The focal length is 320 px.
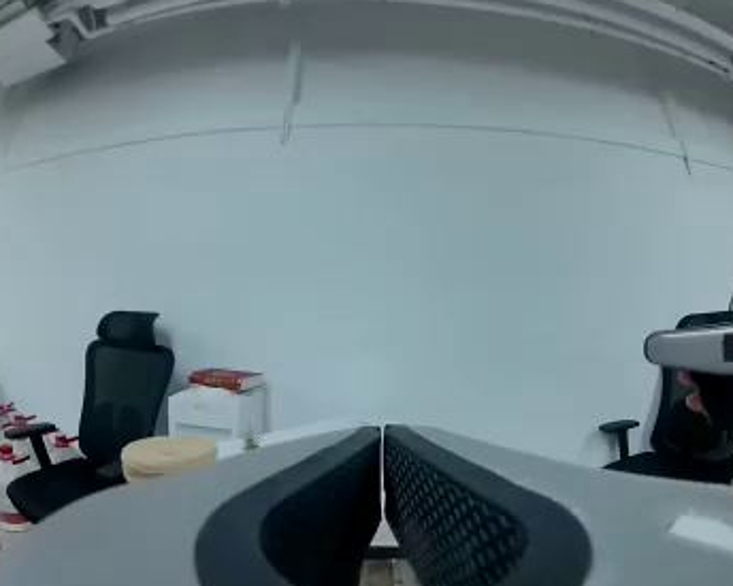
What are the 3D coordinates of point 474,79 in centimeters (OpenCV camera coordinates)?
(63.6, -126.6, 161.4)

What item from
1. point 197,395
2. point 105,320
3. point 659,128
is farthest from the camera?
point 659,128

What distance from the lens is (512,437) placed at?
1421 millimetres

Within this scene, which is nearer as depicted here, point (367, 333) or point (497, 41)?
point (367, 333)

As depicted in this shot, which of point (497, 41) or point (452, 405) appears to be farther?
point (497, 41)

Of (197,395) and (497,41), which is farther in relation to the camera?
(497,41)

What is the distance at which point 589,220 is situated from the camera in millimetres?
1500

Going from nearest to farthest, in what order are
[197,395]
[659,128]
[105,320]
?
[197,395]
[105,320]
[659,128]

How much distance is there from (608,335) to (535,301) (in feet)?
1.537

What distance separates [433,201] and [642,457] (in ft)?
5.767

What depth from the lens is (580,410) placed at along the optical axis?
1.417 m

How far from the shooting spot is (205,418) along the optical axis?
3.911ft

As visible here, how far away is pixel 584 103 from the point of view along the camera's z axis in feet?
5.151

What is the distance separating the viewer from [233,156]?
5.337ft

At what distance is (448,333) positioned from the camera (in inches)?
58.26

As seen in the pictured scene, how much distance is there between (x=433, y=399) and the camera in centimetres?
145.6

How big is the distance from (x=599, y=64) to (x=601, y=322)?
1.794 metres

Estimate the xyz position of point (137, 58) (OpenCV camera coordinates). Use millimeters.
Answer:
(-1752, -1703, 1770)

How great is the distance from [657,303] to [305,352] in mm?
1934

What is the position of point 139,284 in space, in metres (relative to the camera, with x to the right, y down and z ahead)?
(-1.250, -0.026, 1.589)

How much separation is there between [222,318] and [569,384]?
5.777 ft

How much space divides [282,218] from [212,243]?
15.70 inches

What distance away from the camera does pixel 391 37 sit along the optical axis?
1.675 meters
